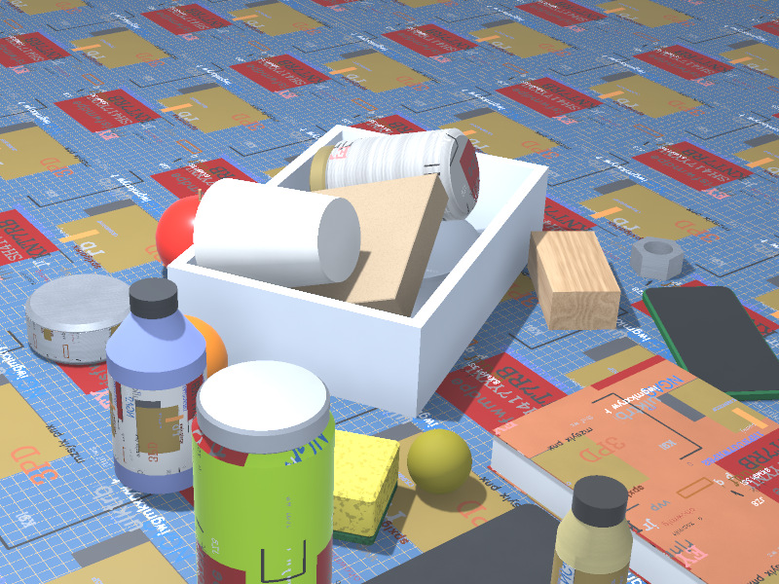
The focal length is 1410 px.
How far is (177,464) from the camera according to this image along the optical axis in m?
0.915

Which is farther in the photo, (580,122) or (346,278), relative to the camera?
(580,122)

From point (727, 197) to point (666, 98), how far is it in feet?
0.823

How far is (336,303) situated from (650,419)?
232 mm

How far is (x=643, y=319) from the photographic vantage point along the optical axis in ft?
3.749

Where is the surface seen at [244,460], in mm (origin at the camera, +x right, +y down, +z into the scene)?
(-75, 88, 734)

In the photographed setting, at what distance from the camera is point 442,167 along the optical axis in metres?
1.116

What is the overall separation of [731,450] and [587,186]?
0.473m

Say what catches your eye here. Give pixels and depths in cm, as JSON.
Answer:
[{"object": "phone", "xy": [715, 340], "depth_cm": 110.3}]

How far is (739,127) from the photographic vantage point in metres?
1.506

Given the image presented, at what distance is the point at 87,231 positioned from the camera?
1.241 m

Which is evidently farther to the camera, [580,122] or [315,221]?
[580,122]

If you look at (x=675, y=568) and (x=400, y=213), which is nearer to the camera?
(x=675, y=568)

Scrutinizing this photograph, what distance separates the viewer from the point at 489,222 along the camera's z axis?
125.1cm

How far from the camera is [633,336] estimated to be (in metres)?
1.119

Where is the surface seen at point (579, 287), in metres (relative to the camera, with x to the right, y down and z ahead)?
(0.150, -0.003, 1.113)

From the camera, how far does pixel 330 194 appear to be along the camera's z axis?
1138 millimetres

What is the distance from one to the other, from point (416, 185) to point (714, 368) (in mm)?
267
